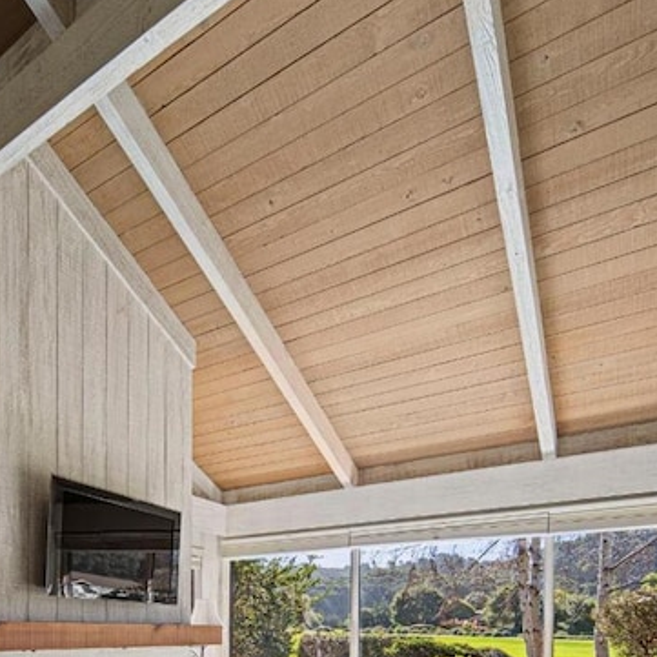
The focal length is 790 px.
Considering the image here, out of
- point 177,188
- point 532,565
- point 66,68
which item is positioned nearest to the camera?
point 66,68

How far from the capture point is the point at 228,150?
12.8ft

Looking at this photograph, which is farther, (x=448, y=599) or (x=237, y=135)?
(x=448, y=599)

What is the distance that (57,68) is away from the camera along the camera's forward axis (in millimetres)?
3329

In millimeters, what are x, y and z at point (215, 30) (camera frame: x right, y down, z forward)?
(-486, -1255, 3442)

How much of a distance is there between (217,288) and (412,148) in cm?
134

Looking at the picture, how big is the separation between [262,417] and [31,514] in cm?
222

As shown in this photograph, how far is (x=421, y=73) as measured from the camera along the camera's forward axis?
3476 mm

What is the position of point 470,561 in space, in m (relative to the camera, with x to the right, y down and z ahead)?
(1.00, 1.67, 5.69)

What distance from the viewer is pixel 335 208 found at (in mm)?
4072

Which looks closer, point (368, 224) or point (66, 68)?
point (66, 68)

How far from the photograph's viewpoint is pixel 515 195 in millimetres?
3696

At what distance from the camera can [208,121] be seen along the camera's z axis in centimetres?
379

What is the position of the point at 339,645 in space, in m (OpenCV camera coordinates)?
(0.09, 2.50, 6.14)

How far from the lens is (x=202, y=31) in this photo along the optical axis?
3.46 metres

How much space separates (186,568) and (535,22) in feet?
11.2

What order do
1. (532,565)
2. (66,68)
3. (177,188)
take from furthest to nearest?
(532,565), (177,188), (66,68)

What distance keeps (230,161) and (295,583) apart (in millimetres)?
3832

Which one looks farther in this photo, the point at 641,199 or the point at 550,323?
the point at 550,323

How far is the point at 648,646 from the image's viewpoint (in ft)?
16.3

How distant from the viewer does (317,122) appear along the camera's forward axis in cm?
371

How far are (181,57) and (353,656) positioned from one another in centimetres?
455

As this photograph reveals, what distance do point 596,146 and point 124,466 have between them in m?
2.85
